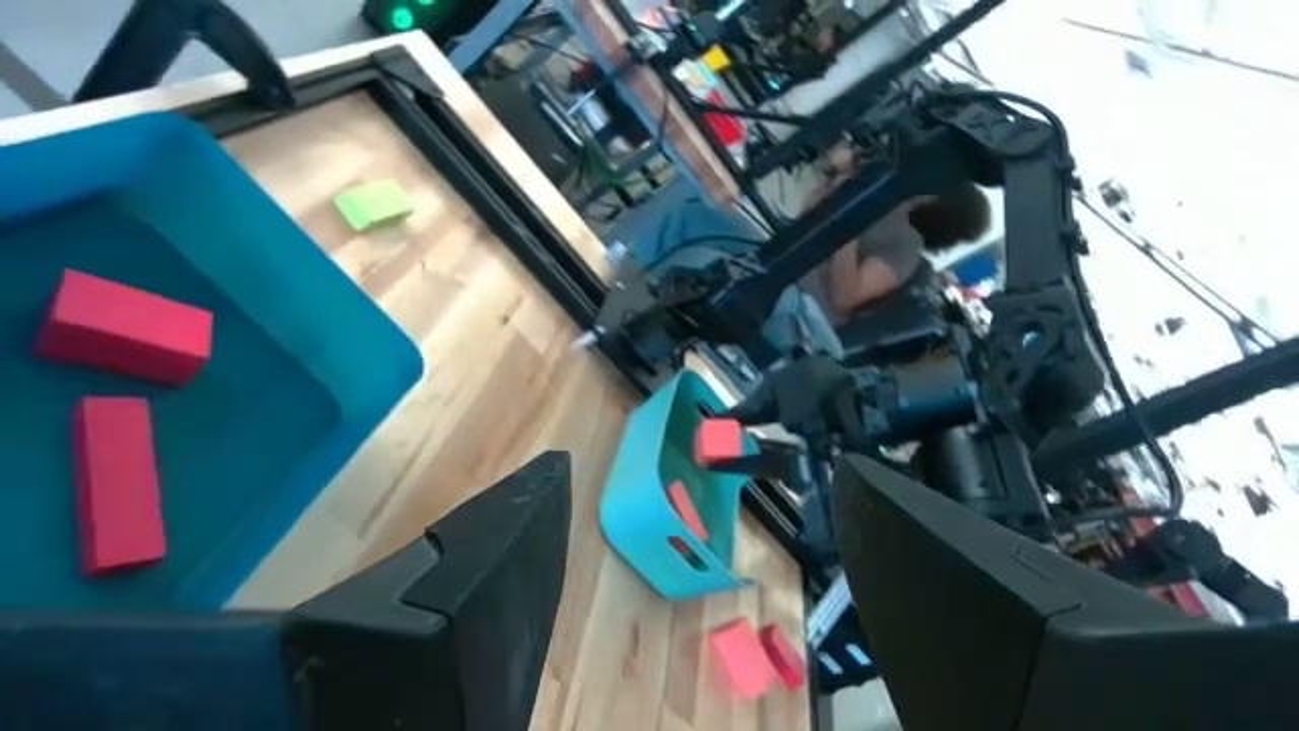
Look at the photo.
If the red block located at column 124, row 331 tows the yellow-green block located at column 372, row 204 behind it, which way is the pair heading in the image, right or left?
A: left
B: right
A: left

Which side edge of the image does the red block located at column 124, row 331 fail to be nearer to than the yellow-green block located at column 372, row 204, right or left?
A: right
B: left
A: right

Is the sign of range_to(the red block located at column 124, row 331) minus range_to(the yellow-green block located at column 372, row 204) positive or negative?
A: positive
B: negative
B: negative

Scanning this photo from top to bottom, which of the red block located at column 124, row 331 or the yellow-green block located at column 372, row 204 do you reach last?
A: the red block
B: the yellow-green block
A: the red block

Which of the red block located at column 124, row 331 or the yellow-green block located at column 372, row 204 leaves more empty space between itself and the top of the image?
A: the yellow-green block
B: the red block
B: the red block

